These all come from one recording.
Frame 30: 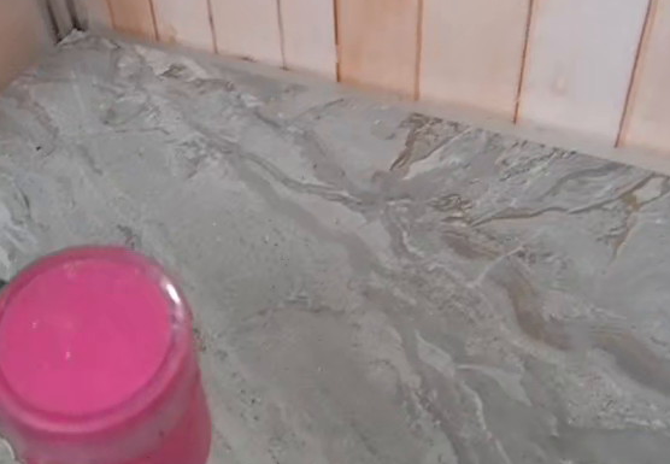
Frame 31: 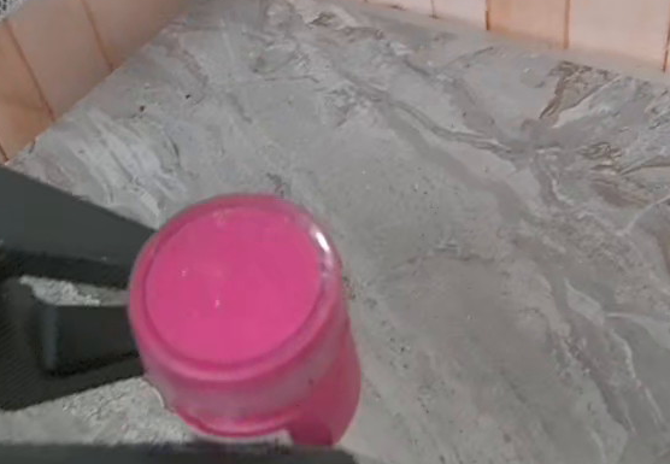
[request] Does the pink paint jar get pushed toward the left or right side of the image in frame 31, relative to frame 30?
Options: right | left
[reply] right
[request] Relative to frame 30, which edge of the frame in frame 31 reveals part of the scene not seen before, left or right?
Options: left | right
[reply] left
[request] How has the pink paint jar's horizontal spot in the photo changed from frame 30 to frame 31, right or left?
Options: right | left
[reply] right
